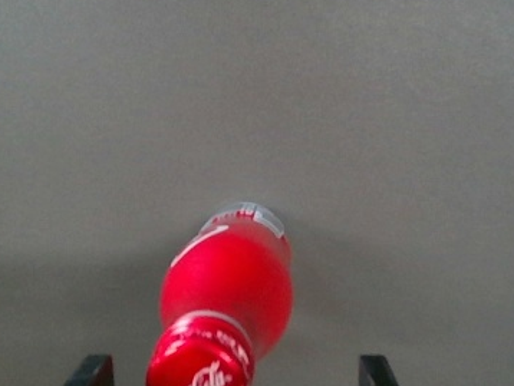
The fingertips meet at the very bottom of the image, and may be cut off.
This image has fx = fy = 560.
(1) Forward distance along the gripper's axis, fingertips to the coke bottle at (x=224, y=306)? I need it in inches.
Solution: 0.4 inches
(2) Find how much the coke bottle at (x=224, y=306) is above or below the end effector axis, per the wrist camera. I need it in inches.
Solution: up 0.7 inches
